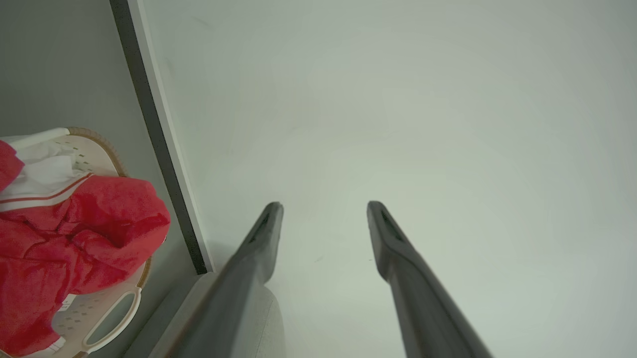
| estimated depth of the surface at x=368, y=166 | 24in |
| Euclidean distance the surface at x=368, y=166 to the surface at x=403, y=203 | 6in |
| the surface at x=476, y=126 distance to camera | 21in |
| measured distance the surface at x=476, y=126 to the surface at x=151, y=298 | 36in |
| Euclidean the surface at x=264, y=54–the surface at x=165, y=259 | 25in |
